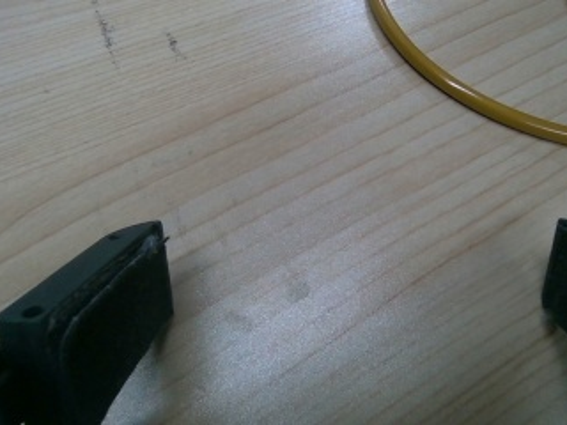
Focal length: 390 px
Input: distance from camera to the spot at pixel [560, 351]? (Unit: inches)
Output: It's 4.9 inches away.
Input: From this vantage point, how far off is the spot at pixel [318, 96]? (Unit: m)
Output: The depth is 0.161 metres.
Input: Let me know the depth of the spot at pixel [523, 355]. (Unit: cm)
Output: It's roughly 12.5 centimetres from the lens.
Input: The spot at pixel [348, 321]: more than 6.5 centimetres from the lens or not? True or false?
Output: True
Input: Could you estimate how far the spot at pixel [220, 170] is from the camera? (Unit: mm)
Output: Close to 151 millimetres.
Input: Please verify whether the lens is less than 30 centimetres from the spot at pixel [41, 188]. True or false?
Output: True
